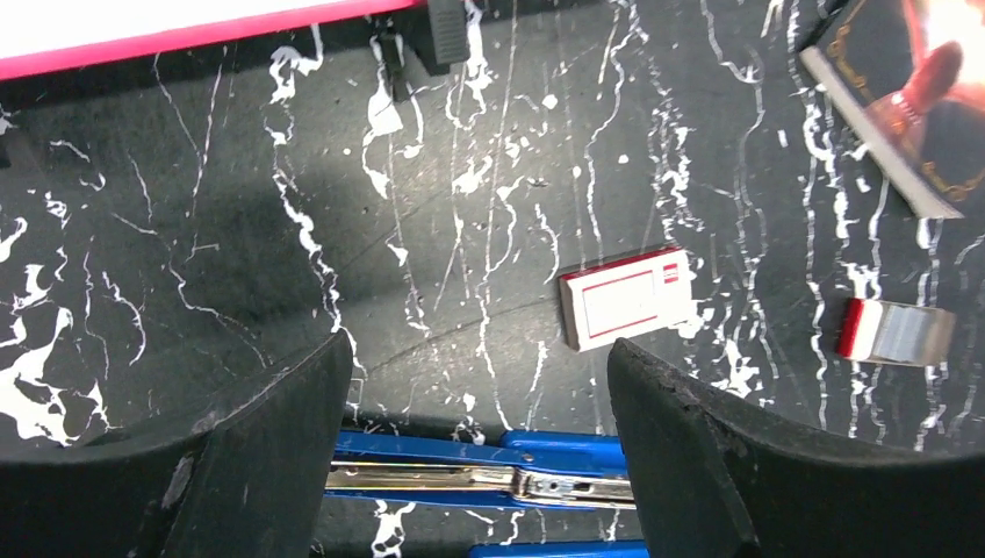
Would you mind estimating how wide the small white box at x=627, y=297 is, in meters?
Probably around 0.042 meters.
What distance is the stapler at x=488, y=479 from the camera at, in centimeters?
Around 23.7 centimeters.
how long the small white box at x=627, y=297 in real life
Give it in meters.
0.073 meters, roughly.
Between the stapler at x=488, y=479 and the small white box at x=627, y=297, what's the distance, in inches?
I get 4.5 inches.
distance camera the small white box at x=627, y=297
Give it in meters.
It's about 0.258 meters away.
